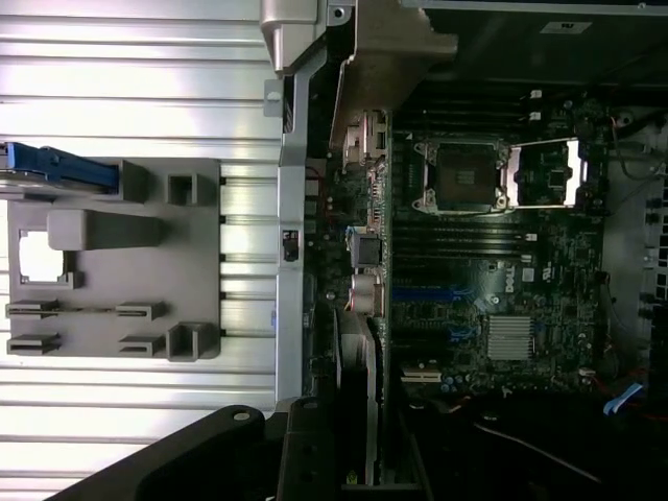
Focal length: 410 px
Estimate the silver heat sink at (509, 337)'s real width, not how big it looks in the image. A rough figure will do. Maybe 45 mm.
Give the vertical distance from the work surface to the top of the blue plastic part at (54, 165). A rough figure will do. It reaches 163 mm.
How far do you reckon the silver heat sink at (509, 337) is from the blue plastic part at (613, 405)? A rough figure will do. About 104 mm, straight-line.
